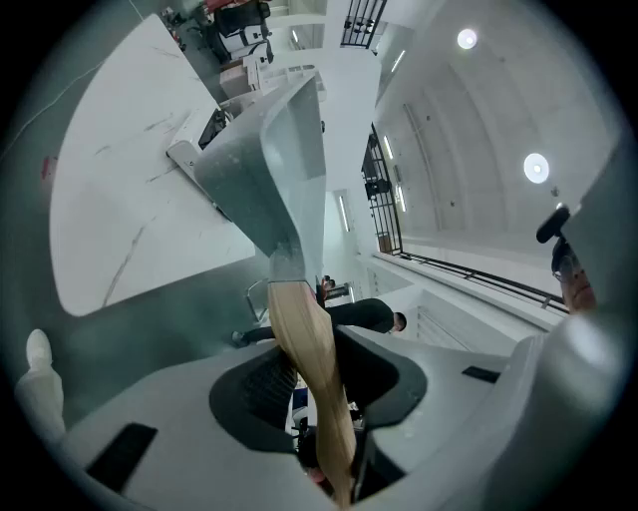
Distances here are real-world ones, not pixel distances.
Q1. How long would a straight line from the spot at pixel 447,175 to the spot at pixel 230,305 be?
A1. 6.77 m

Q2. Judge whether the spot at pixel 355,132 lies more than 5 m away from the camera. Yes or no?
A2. no

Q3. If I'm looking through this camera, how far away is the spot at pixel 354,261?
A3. 5.60 m

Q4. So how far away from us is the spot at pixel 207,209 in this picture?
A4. 0.38 m

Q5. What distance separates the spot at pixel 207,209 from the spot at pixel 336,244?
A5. 5.09 m

